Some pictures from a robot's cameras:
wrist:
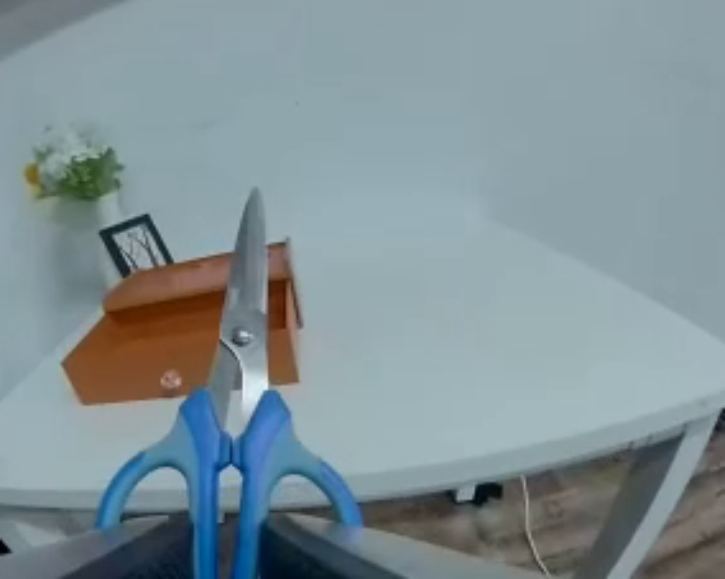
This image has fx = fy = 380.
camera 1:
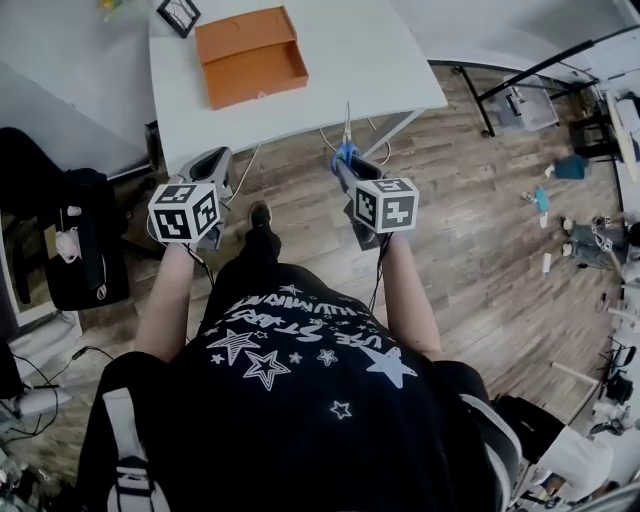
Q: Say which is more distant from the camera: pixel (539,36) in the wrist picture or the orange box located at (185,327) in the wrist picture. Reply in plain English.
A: As for pixel (539,36) in the wrist picture and the orange box located at (185,327) in the wrist picture, the farther away is pixel (539,36) in the wrist picture.
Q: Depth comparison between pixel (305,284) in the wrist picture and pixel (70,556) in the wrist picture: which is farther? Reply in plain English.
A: Looking at pixel (305,284) in the wrist picture and pixel (70,556) in the wrist picture, the one further back is pixel (305,284) in the wrist picture.
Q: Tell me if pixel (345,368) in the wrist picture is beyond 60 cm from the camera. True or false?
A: false
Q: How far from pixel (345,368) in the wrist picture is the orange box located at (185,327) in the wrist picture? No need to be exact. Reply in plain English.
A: The Euclidean distance from the orange box located at (185,327) in the wrist picture to pixel (345,368) in the wrist picture measures 23 cm.
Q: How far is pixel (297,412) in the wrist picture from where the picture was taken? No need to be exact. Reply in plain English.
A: Pixel (297,412) in the wrist picture is at a depth of 32 cm.
